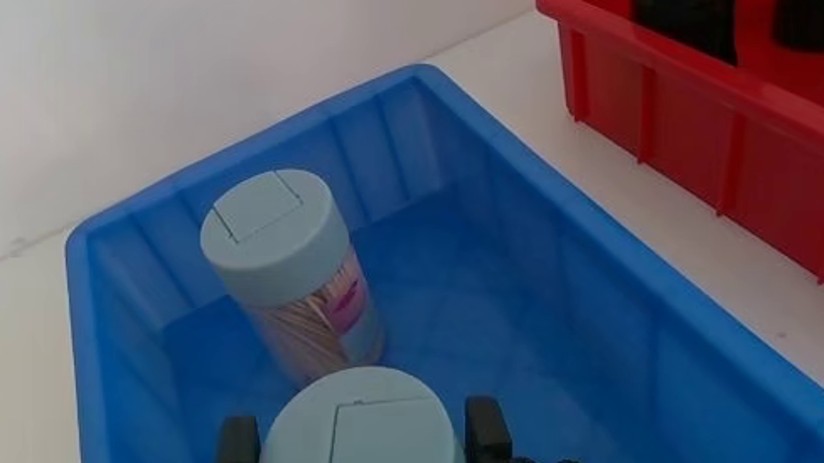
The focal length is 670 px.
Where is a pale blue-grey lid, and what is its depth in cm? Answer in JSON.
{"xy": [273, 234], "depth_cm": 19.6}
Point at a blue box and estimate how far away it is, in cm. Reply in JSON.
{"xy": [518, 295], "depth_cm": 26.7}
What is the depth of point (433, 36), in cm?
41.7
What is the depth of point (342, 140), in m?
0.289
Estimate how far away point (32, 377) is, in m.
0.318
